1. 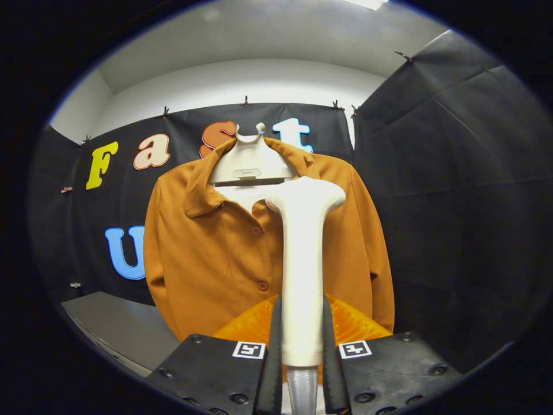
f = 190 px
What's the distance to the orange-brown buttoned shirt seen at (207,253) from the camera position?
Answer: Somewhere near 29.4 centimetres.
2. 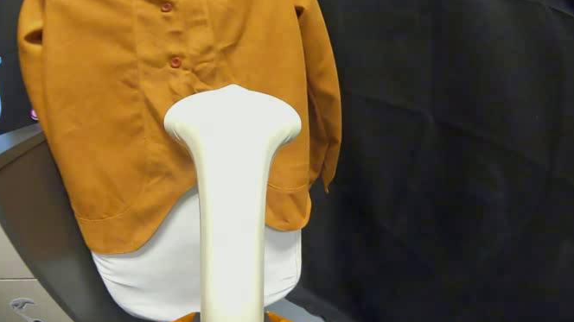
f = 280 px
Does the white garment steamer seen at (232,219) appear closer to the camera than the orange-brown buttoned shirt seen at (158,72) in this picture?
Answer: yes
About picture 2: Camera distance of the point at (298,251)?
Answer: 52.4 centimetres from the camera.
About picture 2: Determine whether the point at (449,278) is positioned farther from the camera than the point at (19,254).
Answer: yes
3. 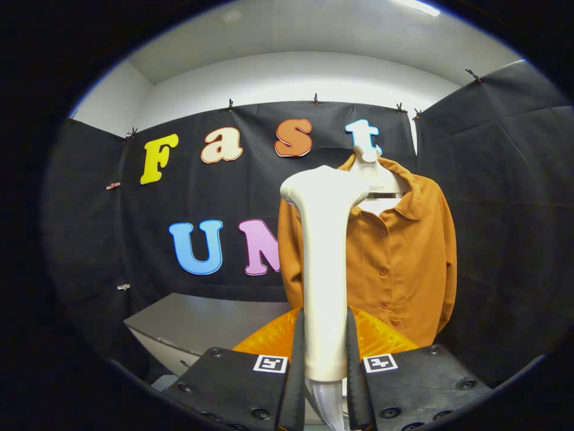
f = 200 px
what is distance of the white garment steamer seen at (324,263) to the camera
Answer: About 12.8 centimetres from the camera.
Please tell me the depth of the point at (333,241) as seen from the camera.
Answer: Estimated at 13.5 centimetres.
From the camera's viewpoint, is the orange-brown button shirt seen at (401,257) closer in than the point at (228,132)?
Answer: yes
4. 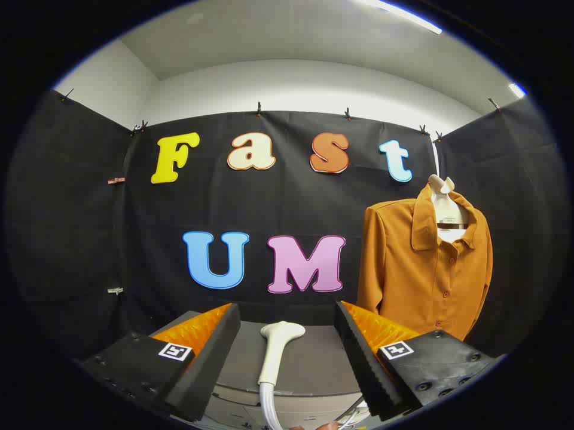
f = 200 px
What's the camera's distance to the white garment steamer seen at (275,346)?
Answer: Roughly 36.1 centimetres.
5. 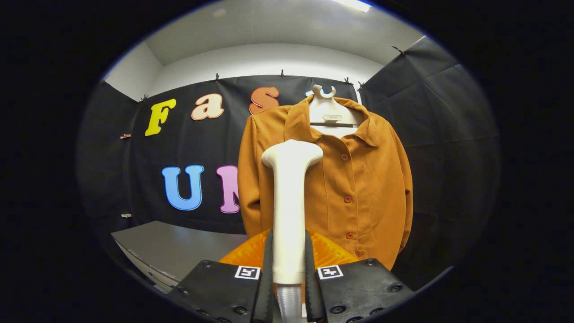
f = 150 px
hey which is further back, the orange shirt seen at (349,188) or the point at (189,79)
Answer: That's the point at (189,79).
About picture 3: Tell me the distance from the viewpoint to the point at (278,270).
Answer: I'd say 97.4 centimetres.
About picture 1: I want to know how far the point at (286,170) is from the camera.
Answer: Roughly 33.5 centimetres.
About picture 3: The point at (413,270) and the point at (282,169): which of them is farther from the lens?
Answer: The point at (282,169) is farther.
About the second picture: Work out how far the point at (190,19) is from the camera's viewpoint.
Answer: Looks like 33.6 centimetres.
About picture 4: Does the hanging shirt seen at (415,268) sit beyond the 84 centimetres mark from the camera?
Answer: no
